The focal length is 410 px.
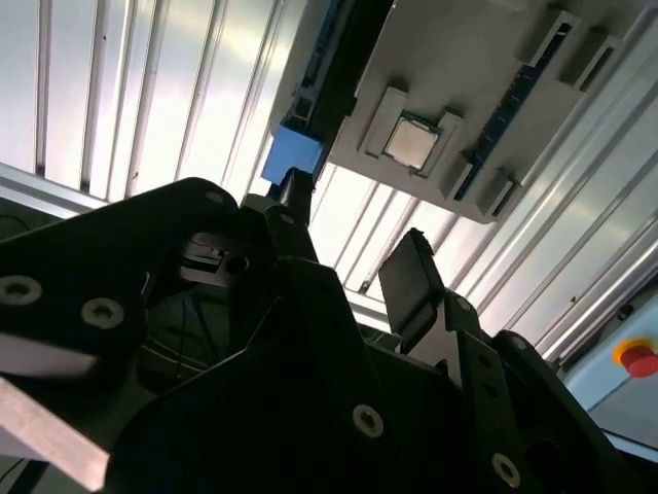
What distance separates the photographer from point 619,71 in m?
0.30

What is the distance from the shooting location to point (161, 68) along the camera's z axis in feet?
1.03

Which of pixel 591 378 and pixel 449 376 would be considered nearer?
pixel 449 376

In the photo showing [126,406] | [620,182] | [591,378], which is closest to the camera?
[126,406]

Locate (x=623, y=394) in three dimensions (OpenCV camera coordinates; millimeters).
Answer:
(310, 156, 421)

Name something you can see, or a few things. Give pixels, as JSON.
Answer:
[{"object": "disk", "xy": [293, 160]}]

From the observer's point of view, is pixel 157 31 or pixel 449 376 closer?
pixel 449 376

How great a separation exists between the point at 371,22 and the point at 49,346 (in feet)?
0.49

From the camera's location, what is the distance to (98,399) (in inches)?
2.43

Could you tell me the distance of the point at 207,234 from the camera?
0.09 metres

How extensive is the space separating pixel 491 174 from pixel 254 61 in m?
0.21

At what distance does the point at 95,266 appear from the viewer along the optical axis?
2.82 inches

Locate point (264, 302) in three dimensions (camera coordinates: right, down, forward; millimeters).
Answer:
(-15, 13, 96)

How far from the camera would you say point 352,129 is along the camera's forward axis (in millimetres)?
322

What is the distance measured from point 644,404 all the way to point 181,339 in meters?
1.40

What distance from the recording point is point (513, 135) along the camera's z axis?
0.32m

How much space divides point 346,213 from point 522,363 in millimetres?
274

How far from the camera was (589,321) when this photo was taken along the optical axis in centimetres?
42.2
